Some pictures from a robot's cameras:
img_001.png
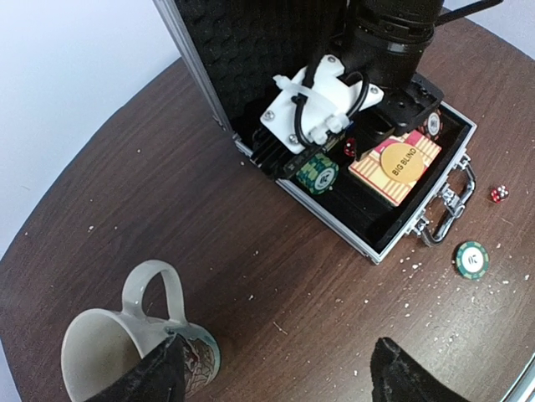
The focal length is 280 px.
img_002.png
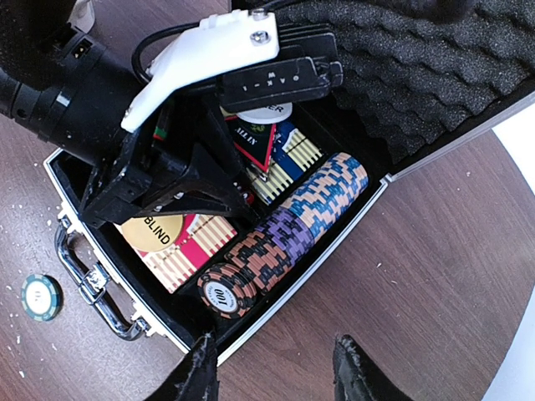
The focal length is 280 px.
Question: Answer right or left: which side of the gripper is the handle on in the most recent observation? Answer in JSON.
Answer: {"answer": "left"}

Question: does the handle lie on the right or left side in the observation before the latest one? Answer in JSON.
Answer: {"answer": "left"}

